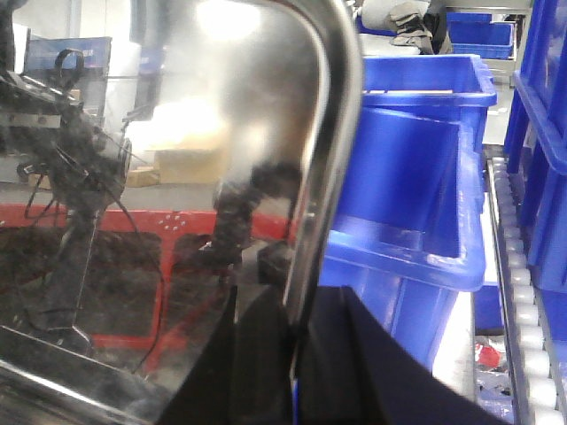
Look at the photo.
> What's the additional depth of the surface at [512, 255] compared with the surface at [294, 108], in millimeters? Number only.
438
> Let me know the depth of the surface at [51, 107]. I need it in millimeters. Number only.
182
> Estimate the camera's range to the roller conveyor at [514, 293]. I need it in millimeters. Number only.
518
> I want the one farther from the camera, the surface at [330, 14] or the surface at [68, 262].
surface at [68, 262]
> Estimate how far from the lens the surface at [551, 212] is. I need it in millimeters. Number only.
463
